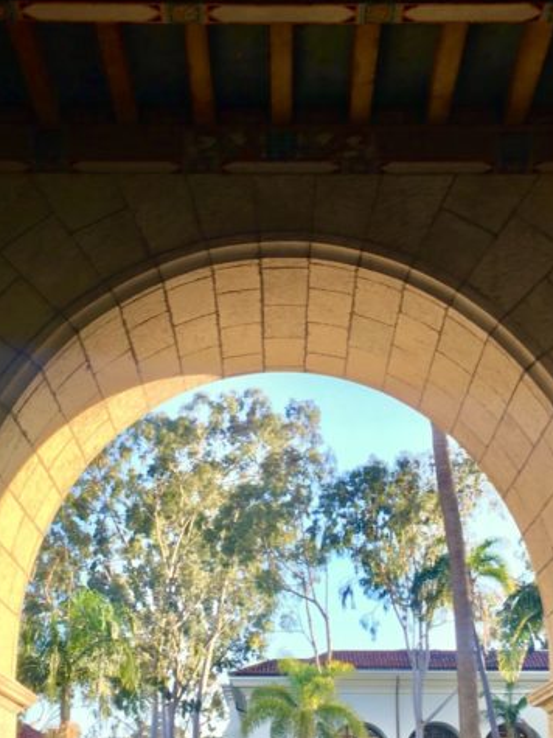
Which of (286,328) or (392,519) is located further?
(392,519)

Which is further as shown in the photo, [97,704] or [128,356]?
[97,704]

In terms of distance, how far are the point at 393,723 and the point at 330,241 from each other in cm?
2739

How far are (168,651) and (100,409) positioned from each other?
2139 centimetres

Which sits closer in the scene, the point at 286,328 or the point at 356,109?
the point at 356,109

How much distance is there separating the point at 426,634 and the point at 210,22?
82.3 feet

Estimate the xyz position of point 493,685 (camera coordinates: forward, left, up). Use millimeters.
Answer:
(35570, -5730, -8382)

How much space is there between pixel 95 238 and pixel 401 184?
8.00ft

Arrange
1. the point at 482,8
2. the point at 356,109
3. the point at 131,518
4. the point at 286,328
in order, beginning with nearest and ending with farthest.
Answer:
the point at 482,8 < the point at 356,109 < the point at 286,328 < the point at 131,518

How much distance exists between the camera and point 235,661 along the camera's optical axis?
34.4m

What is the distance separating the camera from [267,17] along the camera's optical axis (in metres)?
8.88

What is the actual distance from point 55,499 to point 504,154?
5.36m

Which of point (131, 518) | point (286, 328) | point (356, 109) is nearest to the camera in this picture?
point (356, 109)

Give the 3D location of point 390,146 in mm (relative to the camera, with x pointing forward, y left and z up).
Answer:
(10626, -888, 1724)

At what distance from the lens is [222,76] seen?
10387mm

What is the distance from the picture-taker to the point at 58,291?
10.5 meters

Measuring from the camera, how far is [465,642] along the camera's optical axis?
21.9 m

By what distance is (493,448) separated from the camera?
12228mm

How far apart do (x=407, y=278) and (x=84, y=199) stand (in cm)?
261

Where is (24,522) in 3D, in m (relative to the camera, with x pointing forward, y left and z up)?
(11.91, 2.22, -1.35)

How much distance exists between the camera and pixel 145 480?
31861mm

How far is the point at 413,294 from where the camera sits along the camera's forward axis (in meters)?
10.8

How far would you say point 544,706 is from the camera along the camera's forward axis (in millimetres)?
11422
